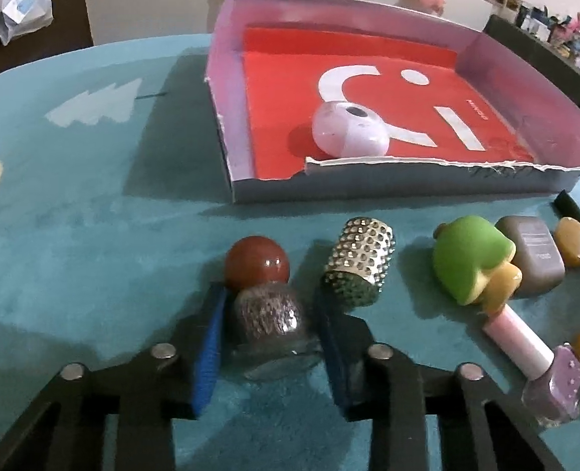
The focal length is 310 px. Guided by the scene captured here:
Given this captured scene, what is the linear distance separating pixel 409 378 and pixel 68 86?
0.35 m

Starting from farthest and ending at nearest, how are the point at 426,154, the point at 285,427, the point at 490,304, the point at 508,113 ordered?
1. the point at 508,113
2. the point at 426,154
3. the point at 490,304
4. the point at 285,427

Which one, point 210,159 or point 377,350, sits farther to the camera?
point 210,159

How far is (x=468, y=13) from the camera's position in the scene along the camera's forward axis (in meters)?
0.99

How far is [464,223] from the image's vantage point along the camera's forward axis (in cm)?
12.6

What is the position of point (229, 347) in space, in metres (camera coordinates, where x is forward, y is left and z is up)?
(0.107, 0.022, -0.042)

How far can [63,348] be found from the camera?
10.0 centimetres

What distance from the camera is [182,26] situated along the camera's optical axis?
3.250 ft

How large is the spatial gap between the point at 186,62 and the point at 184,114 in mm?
104

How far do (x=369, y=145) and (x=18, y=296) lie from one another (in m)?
0.20

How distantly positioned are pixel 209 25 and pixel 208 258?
125.3 cm

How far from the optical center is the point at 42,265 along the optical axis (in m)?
0.12

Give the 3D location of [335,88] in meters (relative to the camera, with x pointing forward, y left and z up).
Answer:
(0.240, -0.040, 0.123)

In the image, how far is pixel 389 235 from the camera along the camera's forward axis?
0.13m

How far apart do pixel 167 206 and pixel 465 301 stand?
5.91 inches

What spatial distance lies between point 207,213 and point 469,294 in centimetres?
12.8

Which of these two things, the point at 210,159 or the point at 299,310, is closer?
the point at 299,310

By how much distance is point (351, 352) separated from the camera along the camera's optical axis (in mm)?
82

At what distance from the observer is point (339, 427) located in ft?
0.32

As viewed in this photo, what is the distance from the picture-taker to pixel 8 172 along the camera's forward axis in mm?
153

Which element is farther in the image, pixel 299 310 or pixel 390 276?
pixel 390 276

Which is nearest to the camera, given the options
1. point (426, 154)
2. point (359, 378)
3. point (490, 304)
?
point (359, 378)

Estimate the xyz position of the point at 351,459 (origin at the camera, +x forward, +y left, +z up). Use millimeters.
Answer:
(91, -24, -83)
